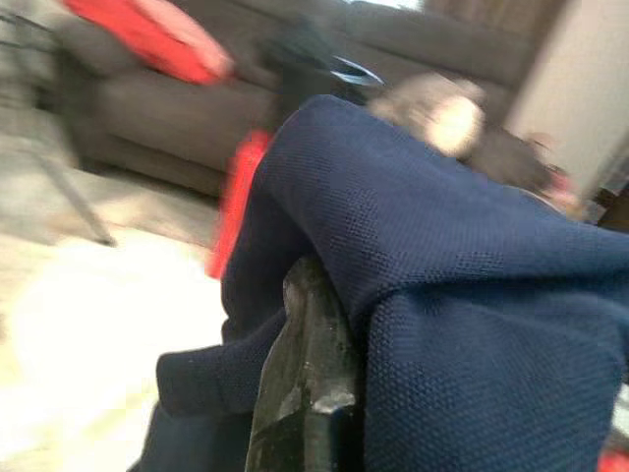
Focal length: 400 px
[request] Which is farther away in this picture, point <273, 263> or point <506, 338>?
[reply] Probably point <273, 263>.
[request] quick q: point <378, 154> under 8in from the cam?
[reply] yes
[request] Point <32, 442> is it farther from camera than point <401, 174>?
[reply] yes
